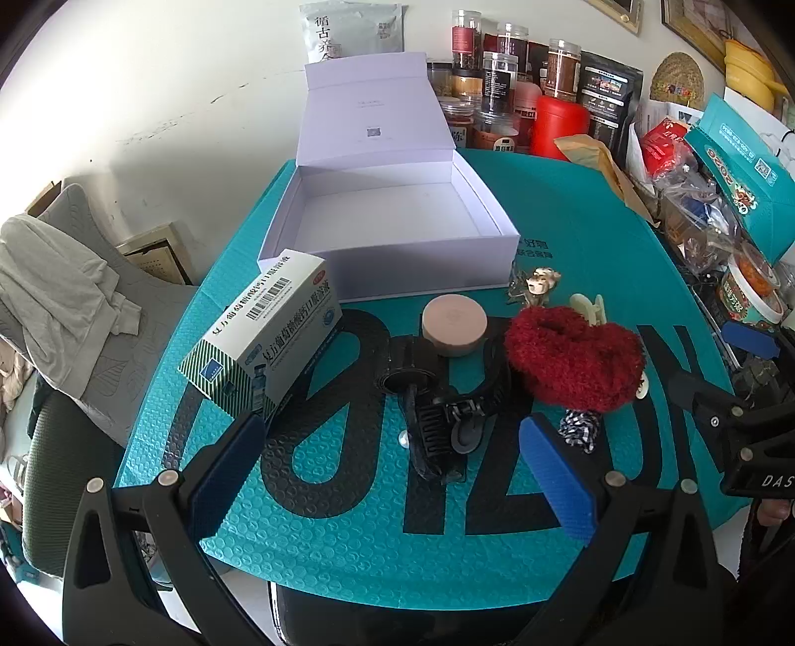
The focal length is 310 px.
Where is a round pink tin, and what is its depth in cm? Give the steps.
Position in the image: (455, 326)
Opposite edges: (421, 325), (487, 325)
Size in pixels = 487 - 421 = 66 px
Real size: about 5.1 cm
Depth = focal length * real size / size in pixels = 310 * 5.1 / 66 = 24.0 cm
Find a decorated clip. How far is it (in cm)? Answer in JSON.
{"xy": [537, 283], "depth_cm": 22.6}
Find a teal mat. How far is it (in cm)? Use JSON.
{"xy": [347, 546], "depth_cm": 14.8}
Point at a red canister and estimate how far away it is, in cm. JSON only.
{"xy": [558, 124], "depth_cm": 38.5}
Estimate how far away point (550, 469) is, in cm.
7.9
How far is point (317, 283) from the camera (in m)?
0.21
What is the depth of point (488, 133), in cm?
43.0
